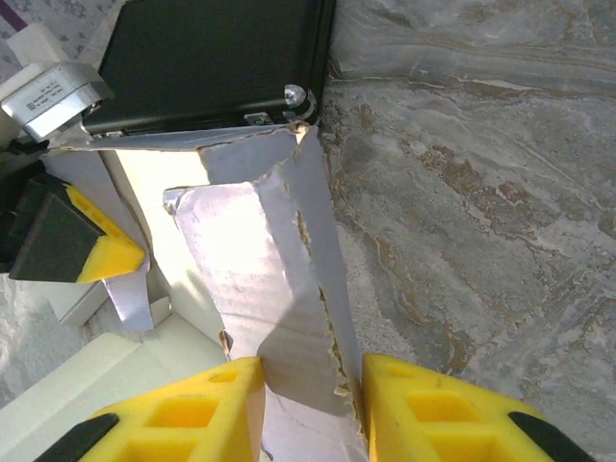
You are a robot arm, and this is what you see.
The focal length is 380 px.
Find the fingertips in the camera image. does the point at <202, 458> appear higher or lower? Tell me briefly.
In the camera image, the point at <202, 458> appears lower than the fingertips.
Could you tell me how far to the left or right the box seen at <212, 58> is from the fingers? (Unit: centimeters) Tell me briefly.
10.4 cm left, approximately.
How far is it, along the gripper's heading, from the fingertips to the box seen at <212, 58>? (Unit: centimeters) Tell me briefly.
About 37.5 cm.
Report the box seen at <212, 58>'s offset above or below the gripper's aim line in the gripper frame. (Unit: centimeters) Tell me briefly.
Move 6.9 cm up.
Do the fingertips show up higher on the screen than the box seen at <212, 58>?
No.
